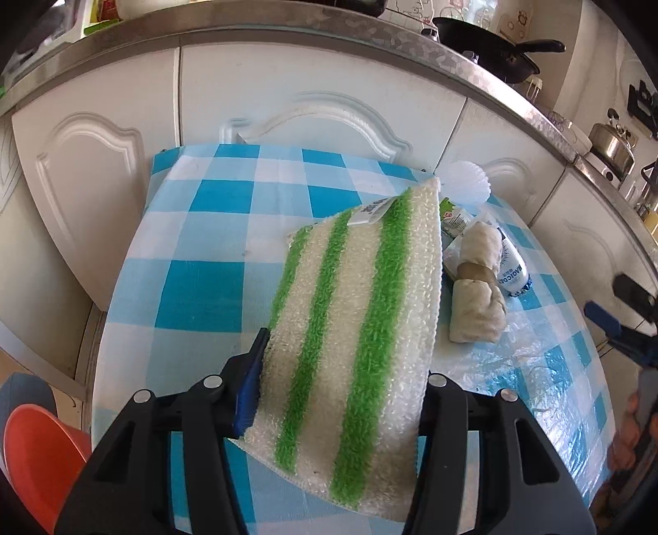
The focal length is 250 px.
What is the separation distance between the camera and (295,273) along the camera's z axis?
12.4 cm

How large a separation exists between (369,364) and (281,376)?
0.037 metres

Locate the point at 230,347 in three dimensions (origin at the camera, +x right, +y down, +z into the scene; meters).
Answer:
(-0.054, 0.045, 0.133)

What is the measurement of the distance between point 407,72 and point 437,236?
0.309 metres

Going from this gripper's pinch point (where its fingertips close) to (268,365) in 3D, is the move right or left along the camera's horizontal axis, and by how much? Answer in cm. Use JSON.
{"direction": "left", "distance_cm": 2.3}

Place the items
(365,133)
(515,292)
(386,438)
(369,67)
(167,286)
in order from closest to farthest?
(386,438) < (167,286) < (515,292) < (369,67) < (365,133)

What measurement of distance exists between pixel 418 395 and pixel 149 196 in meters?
0.322

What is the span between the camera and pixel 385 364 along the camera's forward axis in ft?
0.236

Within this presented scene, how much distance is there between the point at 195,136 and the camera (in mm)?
279

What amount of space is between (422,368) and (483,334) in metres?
0.120

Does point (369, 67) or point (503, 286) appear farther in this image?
point (369, 67)

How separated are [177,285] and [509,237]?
17.01 inches

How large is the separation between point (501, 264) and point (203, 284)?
0.259m

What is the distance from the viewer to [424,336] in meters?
0.073

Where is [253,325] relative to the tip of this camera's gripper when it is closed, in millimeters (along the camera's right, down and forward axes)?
(-43, 0, 15)

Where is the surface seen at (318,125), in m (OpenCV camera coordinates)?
(-0.010, -0.196, 0.305)

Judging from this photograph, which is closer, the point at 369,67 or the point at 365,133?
the point at 369,67

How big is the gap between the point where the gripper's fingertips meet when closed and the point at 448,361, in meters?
0.099

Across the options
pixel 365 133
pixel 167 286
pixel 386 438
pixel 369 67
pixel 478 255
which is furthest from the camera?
pixel 365 133

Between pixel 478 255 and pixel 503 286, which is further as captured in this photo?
pixel 503 286

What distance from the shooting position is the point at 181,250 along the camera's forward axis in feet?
0.550

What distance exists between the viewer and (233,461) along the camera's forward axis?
92 mm

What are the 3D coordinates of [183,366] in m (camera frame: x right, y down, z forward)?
(-0.079, 0.054, 0.118)

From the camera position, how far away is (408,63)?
0.237 m

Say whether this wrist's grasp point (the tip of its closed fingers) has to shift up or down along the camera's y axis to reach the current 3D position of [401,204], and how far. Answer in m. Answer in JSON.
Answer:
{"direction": "up", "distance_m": 0.062}

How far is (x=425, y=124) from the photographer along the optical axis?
31.7 centimetres

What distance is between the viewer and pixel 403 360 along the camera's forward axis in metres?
0.071
